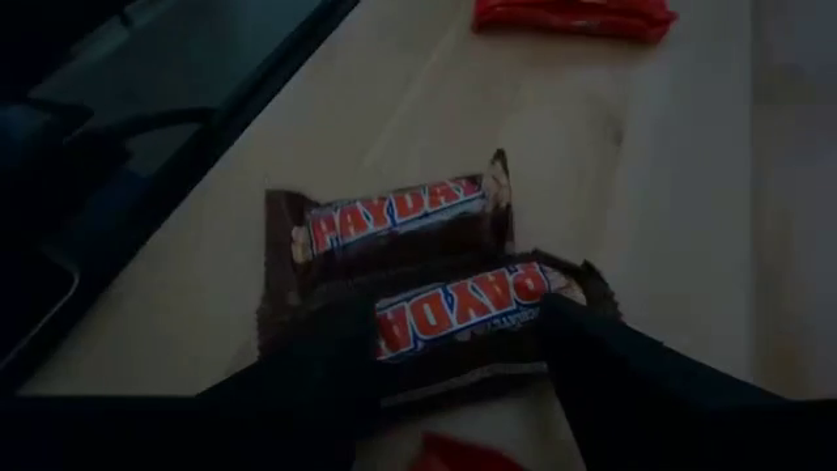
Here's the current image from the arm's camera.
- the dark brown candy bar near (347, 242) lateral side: left
